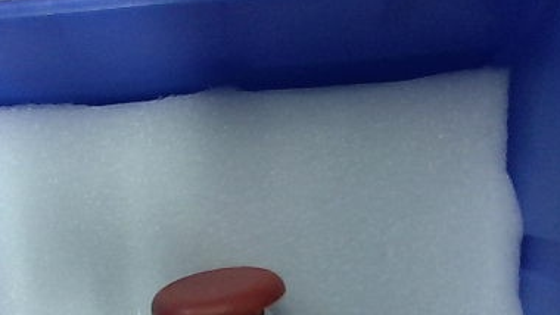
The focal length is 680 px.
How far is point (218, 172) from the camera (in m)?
0.211
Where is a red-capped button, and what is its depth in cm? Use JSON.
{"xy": [215, 302], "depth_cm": 18.2}
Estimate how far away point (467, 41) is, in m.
0.197
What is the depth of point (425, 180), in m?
0.209
